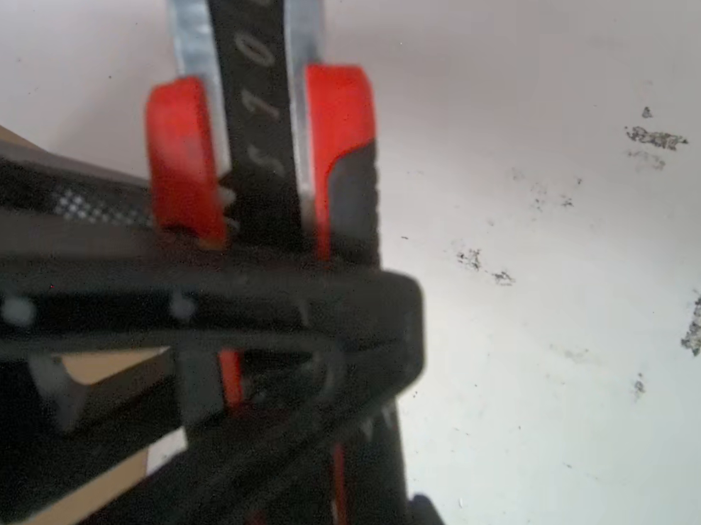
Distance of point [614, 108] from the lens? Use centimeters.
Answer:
28.8 centimeters
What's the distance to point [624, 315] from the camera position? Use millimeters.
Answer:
272 millimeters
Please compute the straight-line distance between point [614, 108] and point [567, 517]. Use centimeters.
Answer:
21.3 centimeters
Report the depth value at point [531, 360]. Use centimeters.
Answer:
27.1 centimeters
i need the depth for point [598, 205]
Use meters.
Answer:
0.281 meters
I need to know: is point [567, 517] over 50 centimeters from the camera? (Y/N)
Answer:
N
